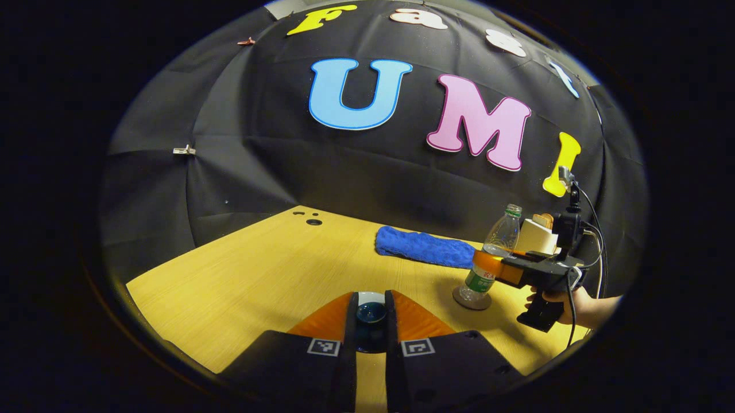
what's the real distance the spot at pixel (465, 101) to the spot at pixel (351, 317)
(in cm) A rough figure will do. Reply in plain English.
The distance of the spot at pixel (465, 101) from the spot at pixel (351, 317) is about 63 cm.
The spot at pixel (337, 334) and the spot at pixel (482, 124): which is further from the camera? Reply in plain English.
Of the spot at pixel (337, 334) and the spot at pixel (482, 124), the one farther from the camera is the spot at pixel (482, 124).
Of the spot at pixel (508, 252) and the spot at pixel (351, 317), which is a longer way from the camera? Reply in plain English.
Out of the spot at pixel (508, 252) and the spot at pixel (351, 317), the one further from the camera is the spot at pixel (508, 252).
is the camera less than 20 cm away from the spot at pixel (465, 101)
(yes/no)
No
